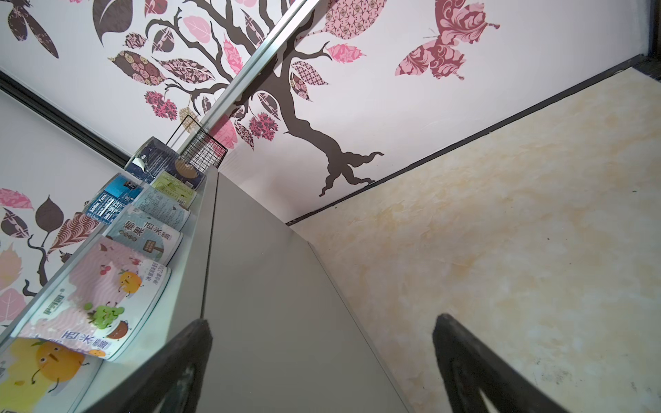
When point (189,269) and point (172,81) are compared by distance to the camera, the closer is point (189,269).
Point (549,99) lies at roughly 468 millimeters from the camera.
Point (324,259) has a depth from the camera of 629 millimeters.
